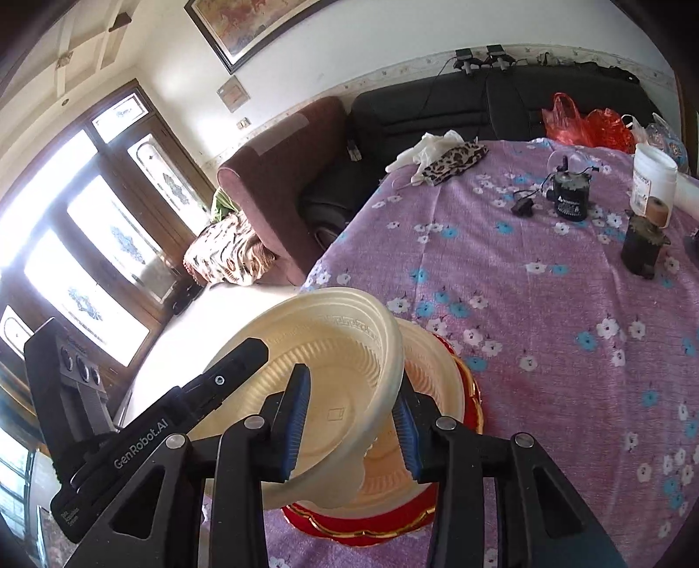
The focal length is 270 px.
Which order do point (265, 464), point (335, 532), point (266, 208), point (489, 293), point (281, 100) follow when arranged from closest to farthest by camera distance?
point (265, 464) < point (335, 532) < point (489, 293) < point (266, 208) < point (281, 100)

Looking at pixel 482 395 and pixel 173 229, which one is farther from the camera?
pixel 173 229

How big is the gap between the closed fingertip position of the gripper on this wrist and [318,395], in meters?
0.047

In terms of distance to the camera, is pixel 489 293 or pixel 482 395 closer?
pixel 482 395

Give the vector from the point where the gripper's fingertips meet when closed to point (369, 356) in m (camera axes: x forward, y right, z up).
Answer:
(0.026, 0.013, 0.004)

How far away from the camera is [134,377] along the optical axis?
7.257 ft

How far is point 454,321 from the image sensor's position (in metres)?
0.271

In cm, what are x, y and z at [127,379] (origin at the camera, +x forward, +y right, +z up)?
(215.3, -240.7, -86.5)

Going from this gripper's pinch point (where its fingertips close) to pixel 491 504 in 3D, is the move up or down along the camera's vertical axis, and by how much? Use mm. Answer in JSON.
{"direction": "down", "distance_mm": 126}

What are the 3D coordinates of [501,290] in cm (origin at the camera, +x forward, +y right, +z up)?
(26.5, 17.6, 1.2)

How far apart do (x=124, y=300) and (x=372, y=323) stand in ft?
10.178

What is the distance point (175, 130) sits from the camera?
223.1 cm

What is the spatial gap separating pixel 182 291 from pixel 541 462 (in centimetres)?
318.6

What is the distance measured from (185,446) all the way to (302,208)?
142.9 cm

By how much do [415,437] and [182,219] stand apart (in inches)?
130.45

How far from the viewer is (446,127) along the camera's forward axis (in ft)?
3.596

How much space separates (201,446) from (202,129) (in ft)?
10.417

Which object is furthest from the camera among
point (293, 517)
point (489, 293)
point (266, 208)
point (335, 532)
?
point (266, 208)

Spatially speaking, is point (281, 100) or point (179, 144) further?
point (179, 144)

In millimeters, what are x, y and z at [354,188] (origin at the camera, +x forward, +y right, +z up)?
(1284, 50, 577)

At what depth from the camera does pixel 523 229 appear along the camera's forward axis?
30.2cm

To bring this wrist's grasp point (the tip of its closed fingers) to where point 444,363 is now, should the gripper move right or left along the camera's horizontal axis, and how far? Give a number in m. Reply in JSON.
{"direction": "right", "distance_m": 0.059}

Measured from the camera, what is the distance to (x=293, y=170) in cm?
128.6

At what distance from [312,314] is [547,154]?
0.562 metres

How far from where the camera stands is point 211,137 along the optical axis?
7.284ft

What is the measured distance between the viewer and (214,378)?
12.4 centimetres

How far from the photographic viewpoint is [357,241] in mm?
425
